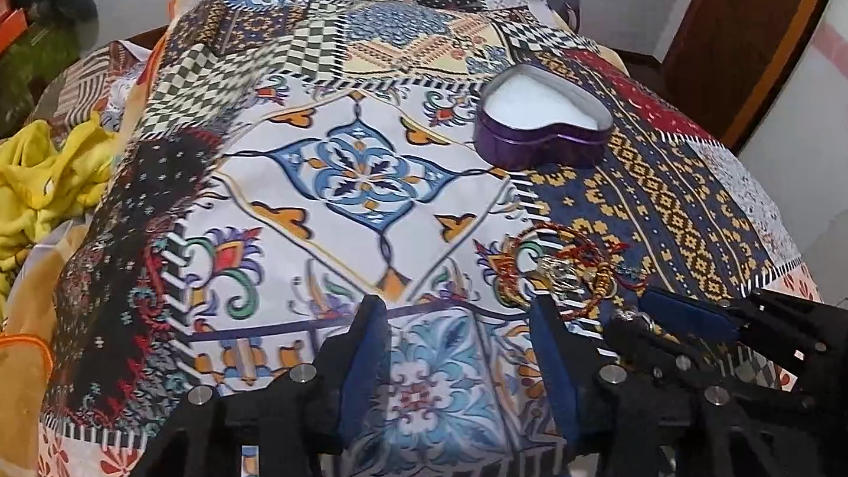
Depth-wise, of the purple heart-shaped box and the patchwork bedspread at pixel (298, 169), the nearer is the patchwork bedspread.
A gripper closing on the purple heart-shaped box needs an opening of about 95mm.
